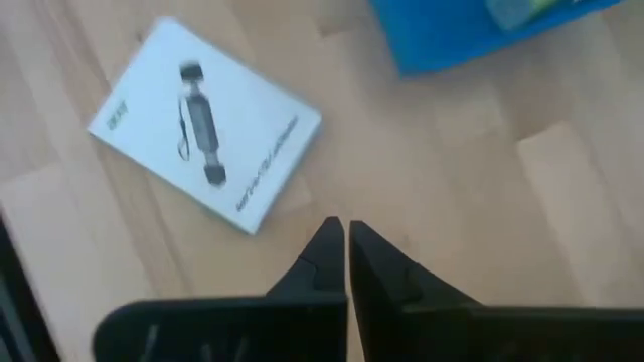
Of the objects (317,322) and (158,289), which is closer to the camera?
(317,322)

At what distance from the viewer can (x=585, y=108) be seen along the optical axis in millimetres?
222

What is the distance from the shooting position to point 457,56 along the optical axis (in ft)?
0.537

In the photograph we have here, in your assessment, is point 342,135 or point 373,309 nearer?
point 373,309

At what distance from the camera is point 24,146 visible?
210 mm

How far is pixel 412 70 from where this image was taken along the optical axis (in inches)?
7.87

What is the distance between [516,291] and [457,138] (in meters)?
0.111

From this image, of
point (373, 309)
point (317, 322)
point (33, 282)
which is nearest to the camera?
point (317, 322)

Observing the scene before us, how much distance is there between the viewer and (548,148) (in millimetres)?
221

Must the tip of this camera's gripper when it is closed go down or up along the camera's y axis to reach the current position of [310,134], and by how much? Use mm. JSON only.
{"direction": "up", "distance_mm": 46}

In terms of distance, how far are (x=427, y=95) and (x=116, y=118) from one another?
0.650ft

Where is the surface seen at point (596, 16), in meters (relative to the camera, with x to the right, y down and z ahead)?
(0.189, -0.112, 0.223)

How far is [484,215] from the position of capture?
0.717 feet

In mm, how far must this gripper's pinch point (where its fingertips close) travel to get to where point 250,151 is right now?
111

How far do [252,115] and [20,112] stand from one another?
6.01 inches

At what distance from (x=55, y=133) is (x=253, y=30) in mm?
145

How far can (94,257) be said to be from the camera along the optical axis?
8.26 inches

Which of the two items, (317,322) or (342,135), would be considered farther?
(342,135)

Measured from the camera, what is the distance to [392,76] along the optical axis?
0.218m

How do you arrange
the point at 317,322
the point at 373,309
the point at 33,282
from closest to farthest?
the point at 317,322, the point at 373,309, the point at 33,282

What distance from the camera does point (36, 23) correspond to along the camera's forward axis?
211mm

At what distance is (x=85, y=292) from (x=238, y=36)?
0.637ft

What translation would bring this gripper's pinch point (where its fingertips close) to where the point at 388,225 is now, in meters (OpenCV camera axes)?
(0.034, 0.012, 0.107)

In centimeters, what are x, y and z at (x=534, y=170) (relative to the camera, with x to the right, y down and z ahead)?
(14.5, -0.6, 22.0)

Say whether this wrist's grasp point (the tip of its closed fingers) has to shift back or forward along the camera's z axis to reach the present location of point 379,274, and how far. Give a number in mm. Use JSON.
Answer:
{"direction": "back", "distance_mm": 40}

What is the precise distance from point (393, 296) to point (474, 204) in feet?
0.589

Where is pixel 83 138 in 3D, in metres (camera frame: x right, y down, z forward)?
(-0.155, -0.027, 0.211)
